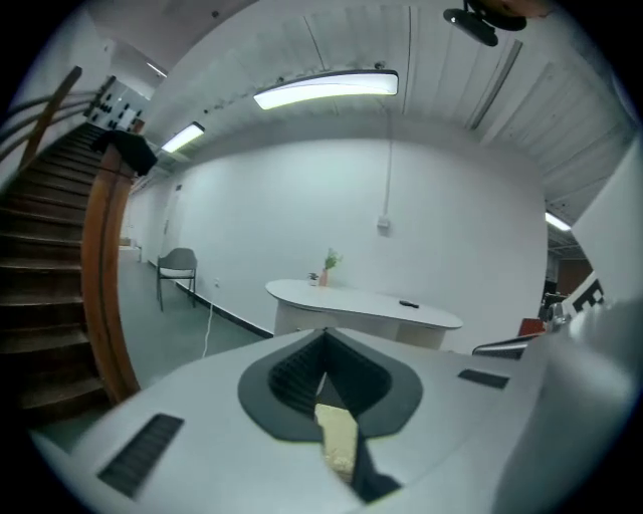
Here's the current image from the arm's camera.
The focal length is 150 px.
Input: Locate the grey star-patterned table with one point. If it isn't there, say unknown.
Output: unknown
Input: What's the range from the camera to pixel (322, 144), in m? Just the number.
Output: 1.33
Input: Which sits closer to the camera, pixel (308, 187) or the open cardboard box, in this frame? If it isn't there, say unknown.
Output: unknown
Input: Next, the distance between the small vase at (327, 269) and pixel (197, 333). Report lengths in m. Just the number. If it isn't there, say unknown.
Output: 1.40
